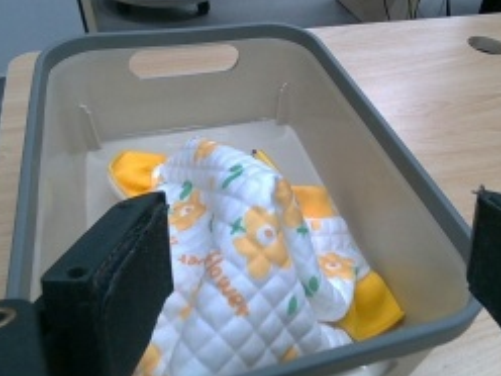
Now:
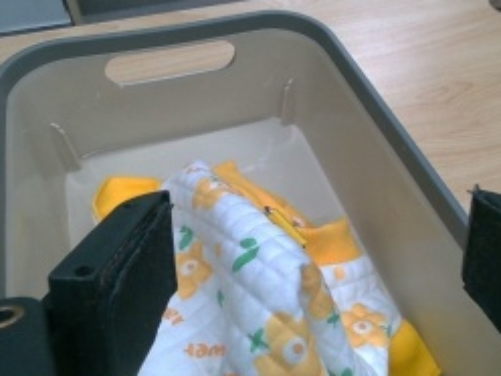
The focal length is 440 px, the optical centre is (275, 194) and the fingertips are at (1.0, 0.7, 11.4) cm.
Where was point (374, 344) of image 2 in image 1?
[342, 277]
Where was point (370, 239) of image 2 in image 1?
[347, 209]
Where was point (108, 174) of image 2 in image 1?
[123, 149]
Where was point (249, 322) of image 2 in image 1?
[231, 216]
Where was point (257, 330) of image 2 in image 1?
[236, 219]
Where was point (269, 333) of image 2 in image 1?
[246, 220]
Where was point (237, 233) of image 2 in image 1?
[227, 165]
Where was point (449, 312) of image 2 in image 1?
[414, 266]
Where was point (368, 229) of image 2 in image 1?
[345, 200]
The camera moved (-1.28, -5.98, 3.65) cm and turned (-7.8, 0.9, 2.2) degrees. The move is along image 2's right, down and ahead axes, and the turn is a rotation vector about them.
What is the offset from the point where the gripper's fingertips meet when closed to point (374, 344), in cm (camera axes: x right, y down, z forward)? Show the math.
In image 1: (342, 277)
Lens distortion: small
Corrected for the turn = (342, 277) rotated by (7.8, -0.9, -2.2) degrees = (336, 214)
Parallax in y = 214 - 344 = -130 px
Pixels from centre = 214 - 194 = 20 px
Depth = (focal length × move down - pixels from centre × move ahead) / parallax = (440 × (-5.98) - 20 × 3.65) / (-130) = (-2631.2 - 73) / (-130) = -2704.2 / (-130) = 20.8 cm
Right of the camera = (x - centre x) × depth / focal length = (374 - 275) × 20.8 / 440 = 4.7 cm
Down from the camera = (y - centre y) × depth / focal length = (344 - 194) × 20.8 / 440 = 7.1 cm
From the fingertips = (right, down, depth) - fingertips = (4.7, 7.1, 20.8) - (1.0, 0.7, 11.4) = (3.7, 6.4, 9.4) cm
Between the fingers? no
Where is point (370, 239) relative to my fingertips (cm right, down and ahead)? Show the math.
In image 1: (347, 209)
Lens distortion: small
Corrected for the turn = (347, 209) rotated by (7.8, -0.9, -2.2) degrees = (340, 146)
Parallax in y = 146 - 239 = -93 px
Pixels from centre = 146 - 194 = -48 px
Depth = (focal length × move down - pixels from centre × move ahead) / parallax = (440 × (-5.98) - (-48) × 3.65) / (-93) = (-2631.2 - (-175.2)) / (-93) = -2456 / (-93) = 26.4 cm
Right of the camera = (x - centre x) × depth / focal length = (370 - 275) × 26.4 / 440 = 5.7 cm
Down from the camera = (y - centre y) × depth / focal length = (239 - 194) × 26.4 / 440 = 2.7 cm
From the fingertips = (right, down, depth) - fingertips = (5.7, 2.7, 26.4) - (1.0, 0.7, 11.4) = (4.7, 2.0, 15.0) cm
Between the fingers? no
